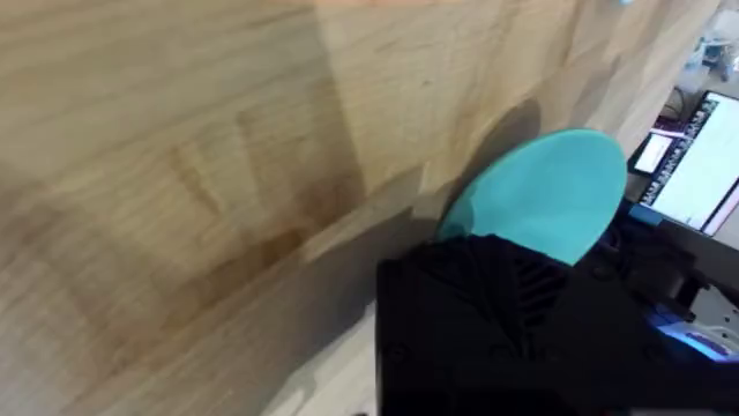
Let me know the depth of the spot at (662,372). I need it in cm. That's 10.8 cm.
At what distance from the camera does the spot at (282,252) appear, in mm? The depth is 114 mm.
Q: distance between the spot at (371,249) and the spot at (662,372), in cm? About 9.1 cm.
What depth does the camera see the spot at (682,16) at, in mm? About 468 mm.
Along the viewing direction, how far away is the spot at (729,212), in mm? 1950 mm.
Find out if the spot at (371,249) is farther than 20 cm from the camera No.
